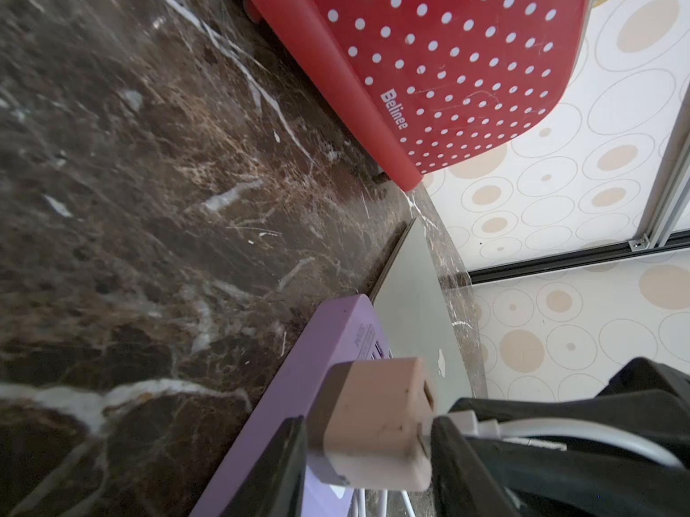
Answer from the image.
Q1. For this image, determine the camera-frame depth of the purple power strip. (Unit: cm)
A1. 15.9 centimetres

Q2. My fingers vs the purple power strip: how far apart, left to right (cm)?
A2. left 1.1 centimetres

